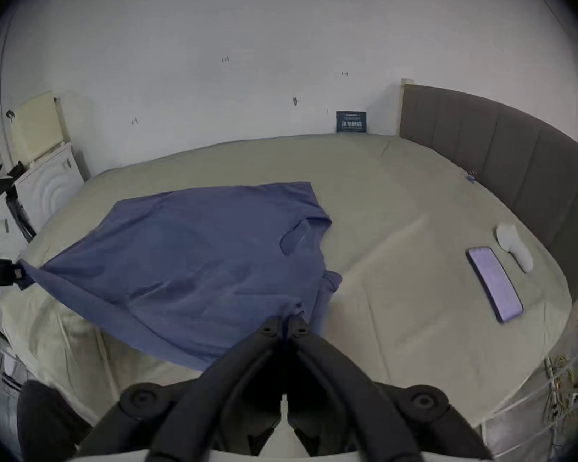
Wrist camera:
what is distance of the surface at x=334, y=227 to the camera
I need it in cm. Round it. It's roughly 37cm from the lens.
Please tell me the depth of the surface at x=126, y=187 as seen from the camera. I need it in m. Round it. Roughly 0.66m from the viewpoint.
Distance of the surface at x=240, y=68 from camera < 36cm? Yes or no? No.
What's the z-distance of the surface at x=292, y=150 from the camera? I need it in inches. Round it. Depth: 30in.
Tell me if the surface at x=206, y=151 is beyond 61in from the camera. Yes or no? No.
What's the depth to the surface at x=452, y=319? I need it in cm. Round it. Close to 21cm.
